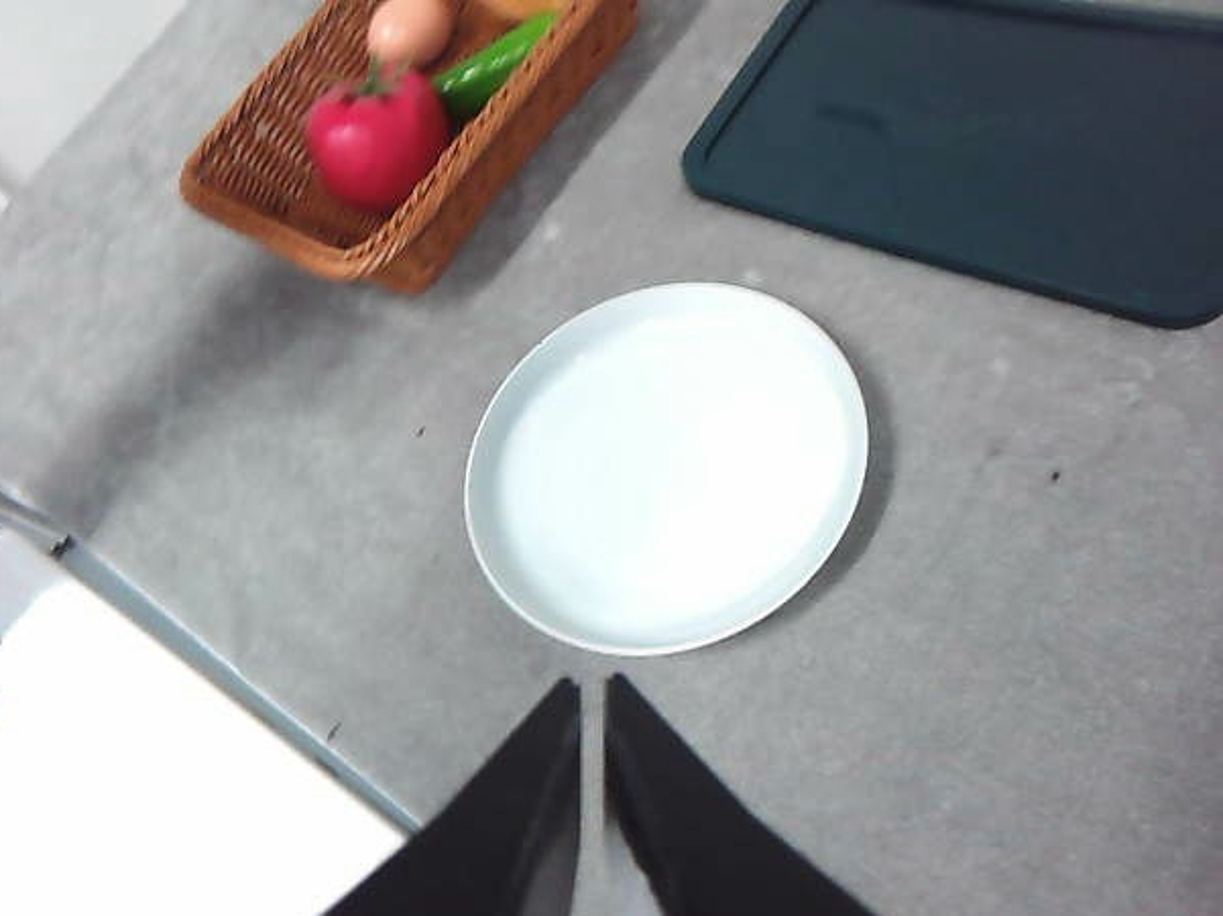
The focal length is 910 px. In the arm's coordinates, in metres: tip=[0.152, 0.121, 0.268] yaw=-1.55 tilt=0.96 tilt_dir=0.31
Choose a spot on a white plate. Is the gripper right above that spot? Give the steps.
White plate: pixel (666, 465)
Going straight down, the gripper lands at: (852, 909)
Error right in the picture: about -0.057 m
Error up in the picture: about 0.186 m
Picture right, in the arm's axes = (cos(yaw), sin(yaw)) = (cos(-1.55), sin(-1.55)) = (0.021, -1.000)
Picture up, in the arm's axes = (-sin(yaw), cos(yaw)) = (1.000, 0.021)
Move = error right * picture right + error up * picture up = -0.057 * (0.021, -1.000) + 0.186 * (1.000, 0.021) = (0.185, 0.061) m
Target = tip + move = (0.152, 0.121) + (0.185, 0.061) = (0.337, 0.182) m
Distance to move = sqrt(0.185^2 + 0.061^2) = 0.195 m
Lined up (within 0.02 m)? 0.195 >= 0.02, so no
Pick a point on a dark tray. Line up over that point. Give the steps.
Dark tray: pixel (979, 151)
Going straight down, the gripper lands at: (852, 909)
Error right in the picture: about 0.104 m
Error up in the picture: about 0.323 m
Picture right, in the arm's axes = (cos(yaw), sin(yaw)) = (cos(-1.55), sin(-1.55)) = (0.021, -1.000)
Picture up, in the arm's axes = (-sin(yaw), cos(yaw)) = (1.000, 0.021)
Move = error right * picture right + error up * picture up = 0.104 * (0.021, -1.000) + 0.323 * (1.000, 0.021) = (0.325, -0.097) m
Target = tip + move = (0.152, 0.121) + (0.325, -0.097) = (0.477, 0.024) m
Distance to move = sqrt(0.325^2 + (-0.097)^2) = 0.339 m
Lined up before moving (within 0.02 m)? 0.339 >= 0.02, so no
